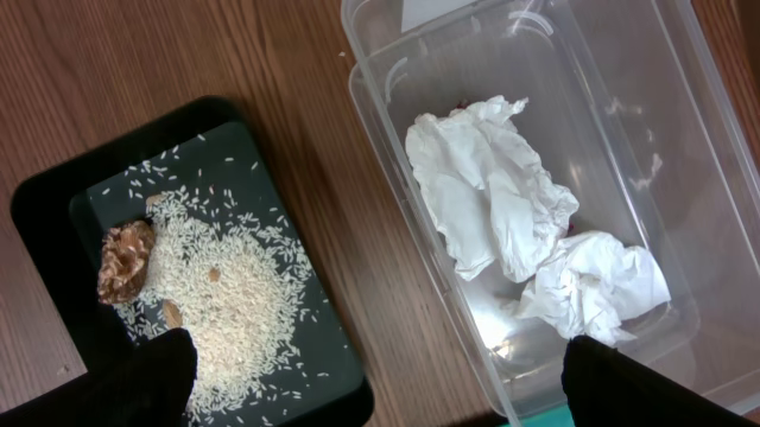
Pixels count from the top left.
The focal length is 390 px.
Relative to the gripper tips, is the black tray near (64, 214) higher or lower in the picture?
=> Higher.
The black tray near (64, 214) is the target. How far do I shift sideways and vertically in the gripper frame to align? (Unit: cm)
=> Left 25.9 cm, down 6.4 cm.
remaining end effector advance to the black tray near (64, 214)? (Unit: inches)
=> 8.2 in.
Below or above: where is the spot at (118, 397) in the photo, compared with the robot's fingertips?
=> Below.
